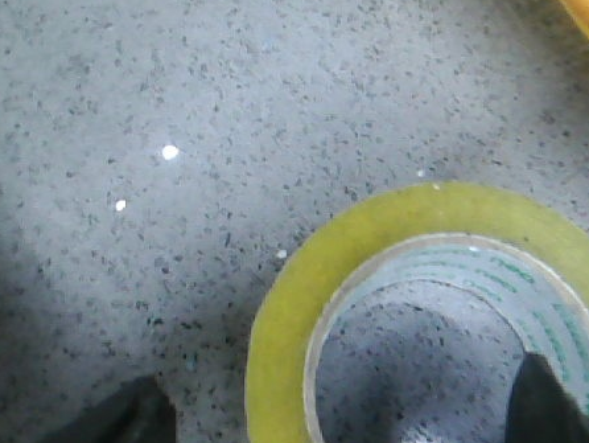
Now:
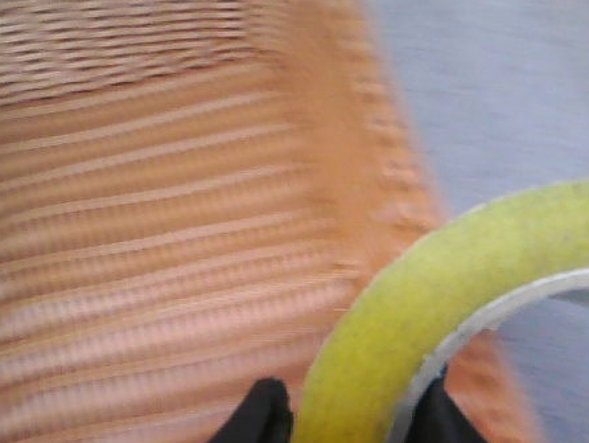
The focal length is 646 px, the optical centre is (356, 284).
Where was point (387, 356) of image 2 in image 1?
moved
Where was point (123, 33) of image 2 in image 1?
out of view
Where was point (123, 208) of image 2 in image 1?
out of view
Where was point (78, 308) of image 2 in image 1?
out of view
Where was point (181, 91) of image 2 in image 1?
out of view
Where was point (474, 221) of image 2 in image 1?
moved
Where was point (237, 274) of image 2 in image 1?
out of view
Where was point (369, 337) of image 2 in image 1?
moved
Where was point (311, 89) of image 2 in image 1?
out of view
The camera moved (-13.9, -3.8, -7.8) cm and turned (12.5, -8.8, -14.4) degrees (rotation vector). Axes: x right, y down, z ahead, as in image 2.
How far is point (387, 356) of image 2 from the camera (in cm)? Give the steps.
Match in image 1: it moved, so can't triangulate
Estimated depth: about 10.3 cm
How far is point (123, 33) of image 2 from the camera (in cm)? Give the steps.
Match in image 1: out of view, so can't triangulate
Estimated depth: about 33.1 cm
